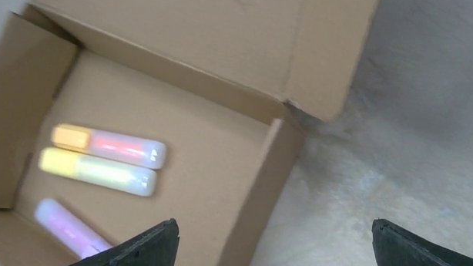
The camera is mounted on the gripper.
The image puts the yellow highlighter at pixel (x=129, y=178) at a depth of 27.7 cm.
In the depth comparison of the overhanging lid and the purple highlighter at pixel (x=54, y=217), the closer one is the overhanging lid.
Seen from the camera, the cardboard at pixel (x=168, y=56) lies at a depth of 22.7 cm.
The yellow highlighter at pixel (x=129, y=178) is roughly 2.3 cm across.
